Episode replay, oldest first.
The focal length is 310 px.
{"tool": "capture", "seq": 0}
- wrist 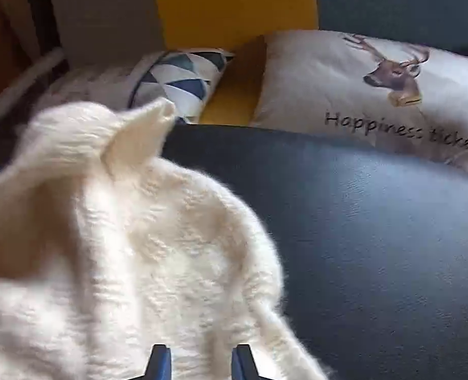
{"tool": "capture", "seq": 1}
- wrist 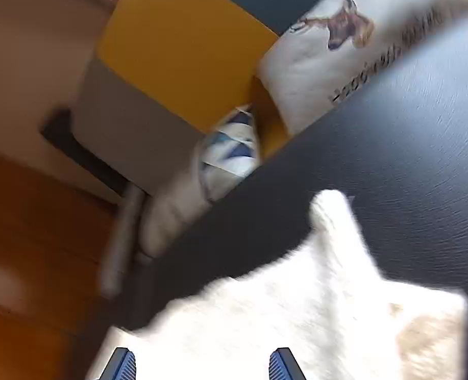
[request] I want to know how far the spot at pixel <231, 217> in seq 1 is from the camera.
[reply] The spot at pixel <231, 217> in seq 1 is at a depth of 35.0cm.
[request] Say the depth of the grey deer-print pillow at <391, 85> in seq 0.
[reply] Relative to the camera, the grey deer-print pillow at <391, 85> in seq 0 sits at a depth of 47.2cm.
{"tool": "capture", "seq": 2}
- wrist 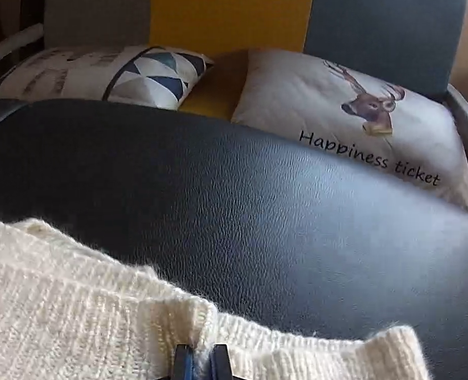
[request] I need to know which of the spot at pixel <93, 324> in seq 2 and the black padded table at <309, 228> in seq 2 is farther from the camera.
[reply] Of the spot at pixel <93, 324> in seq 2 and the black padded table at <309, 228> in seq 2, the more distant from the viewpoint is the black padded table at <309, 228> in seq 2.
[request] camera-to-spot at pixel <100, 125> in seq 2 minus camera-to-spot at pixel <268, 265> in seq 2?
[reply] The range offset of the spot at pixel <100, 125> in seq 2 beyond the spot at pixel <268, 265> in seq 2 is 9.0cm.
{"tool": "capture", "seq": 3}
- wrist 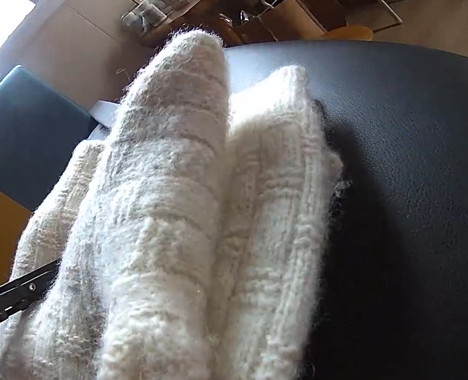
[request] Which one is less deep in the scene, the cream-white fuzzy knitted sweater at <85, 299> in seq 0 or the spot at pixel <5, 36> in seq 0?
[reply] The cream-white fuzzy knitted sweater at <85, 299> in seq 0 and the spot at pixel <5, 36> in seq 0 differ in depth, and the closer of them is the cream-white fuzzy knitted sweater at <85, 299> in seq 0.
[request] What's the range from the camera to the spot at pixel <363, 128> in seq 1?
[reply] The distance from the camera to the spot at pixel <363, 128> in seq 1 comes out to 23.8cm.
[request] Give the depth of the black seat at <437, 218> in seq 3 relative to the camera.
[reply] Looking through the camera, the black seat at <437, 218> in seq 3 is about 11.9cm away.
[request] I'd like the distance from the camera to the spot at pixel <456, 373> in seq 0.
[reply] Along the camera's viewing axis, the spot at pixel <456, 373> in seq 0 is 11.8cm out.
